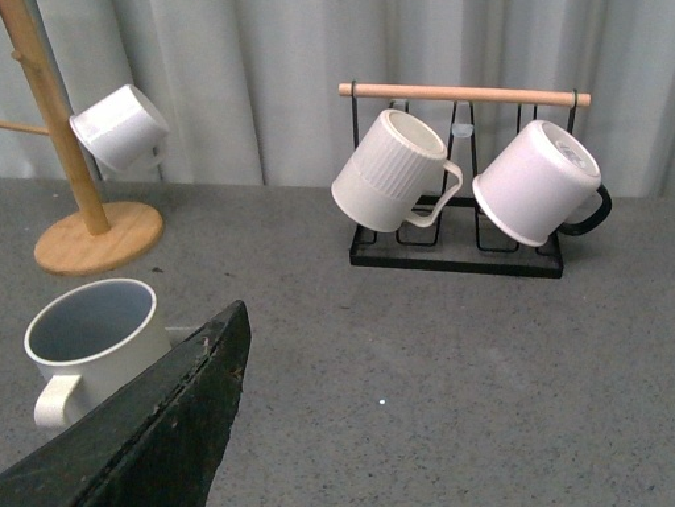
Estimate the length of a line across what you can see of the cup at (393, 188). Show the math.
Physical size ≈ 11.2 cm
Edges: (367, 226), (433, 132)
Size in pixels = √((433 - 367)² + (226 - 132)²) = 115 px
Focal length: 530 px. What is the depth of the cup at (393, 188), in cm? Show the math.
Depth = focal length × physical size / size in pixels = 530 × 11.2 / 115 = 51.6 cm
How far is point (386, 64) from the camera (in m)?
0.638
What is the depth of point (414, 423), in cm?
39.7
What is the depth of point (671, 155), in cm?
69.3
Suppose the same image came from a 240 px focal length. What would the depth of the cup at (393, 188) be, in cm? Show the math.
Depth = focal length × physical size / size in pixels = 240 × 11.2 / 115 = 23.4 cm
